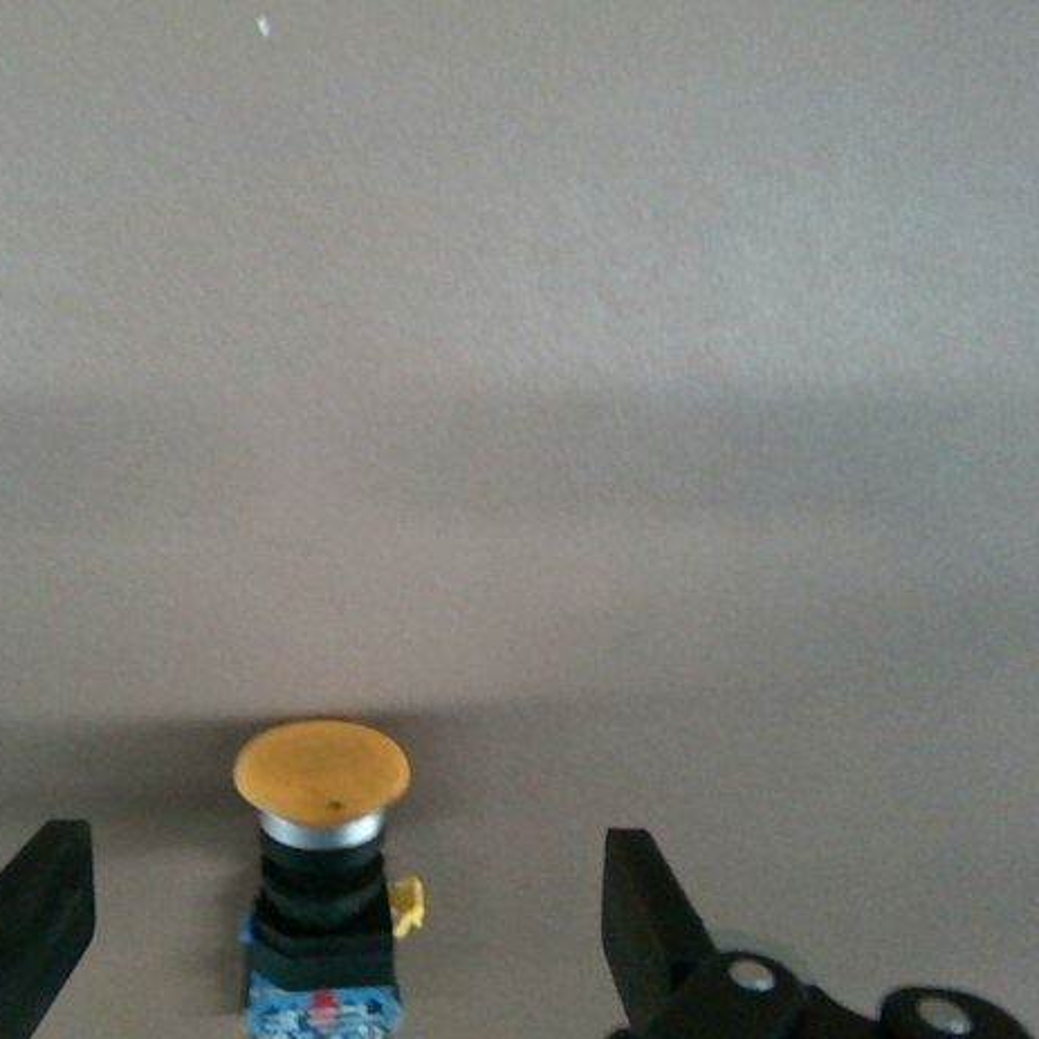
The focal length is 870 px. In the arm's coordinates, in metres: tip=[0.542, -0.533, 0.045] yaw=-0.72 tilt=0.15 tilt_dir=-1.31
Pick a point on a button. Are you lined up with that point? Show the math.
Button: at (322, 887)
Where the gripper would land: (343, 827)
Error right in the image ~ -0.005 m
Error up in the image ~ -0.016 m
Image right, in the arm's axes = (cos(yaw), sin(yaw)) = (cos(-0.72), sin(-0.72)) = (0.752, -0.659)
Image up, in the arm's axes = (-sin(yaw), cos(yaw)) = (0.659, 0.752)
Move = error right * image right + error up * image up = -0.005 * (0.752, -0.659) + (-0.016) * (0.659, 0.752) = (-0.014, -0.009) m
New position = tip + move = (0.542, -0.533) + (-0.014, -0.009) = (0.528, -0.542) m
Distance to move = sqrt((-0.014)**2 + (-0.009)**2) = 0.017 m
Lined up (within 0.02 m)? 0.017 < 0.02, so yes
